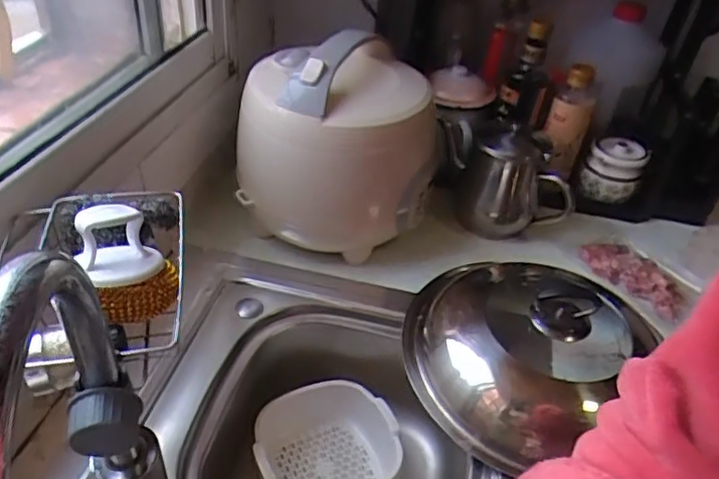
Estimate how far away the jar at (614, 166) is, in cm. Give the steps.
Endpoints: (626, 137), (599, 202)
Real span ≈ 10.5 cm
Apparent span = sqrt((626 - 599)^2 + (202 - 137)^2) = 70 px
Focal length ≈ 590 px
Distance from the camera = focal length * real span / apparent span = 590 * 10.5 / 70 = 88.5 cm
